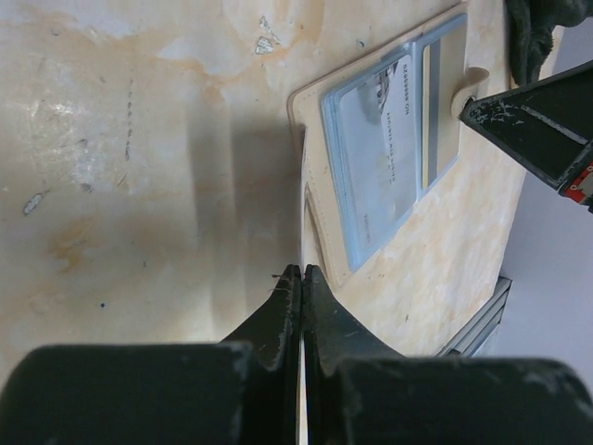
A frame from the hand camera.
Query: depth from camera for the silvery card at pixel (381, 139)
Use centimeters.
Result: The depth is 19.1 cm.
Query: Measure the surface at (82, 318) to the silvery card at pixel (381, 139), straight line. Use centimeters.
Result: 14.4 cm
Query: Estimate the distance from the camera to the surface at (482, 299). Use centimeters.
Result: Roughly 50.4 cm from the viewpoint.
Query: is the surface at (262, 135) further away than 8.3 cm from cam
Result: yes
